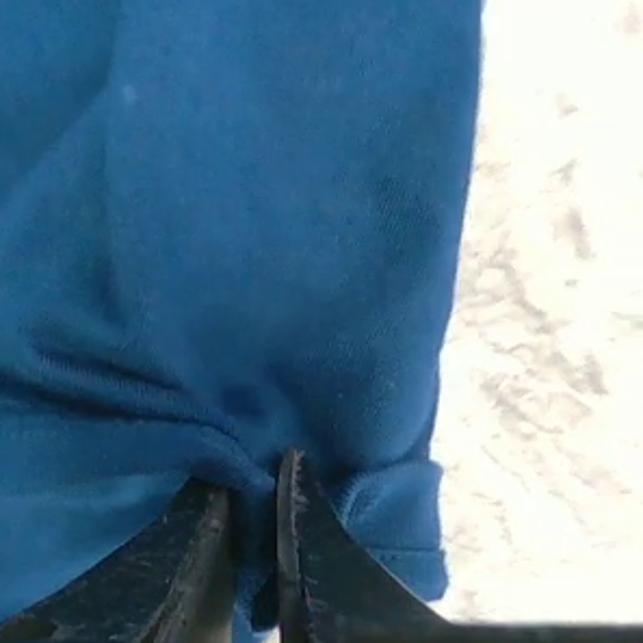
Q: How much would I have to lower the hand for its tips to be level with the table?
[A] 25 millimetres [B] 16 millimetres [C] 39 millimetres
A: [C]
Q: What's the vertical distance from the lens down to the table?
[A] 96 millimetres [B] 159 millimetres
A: [B]
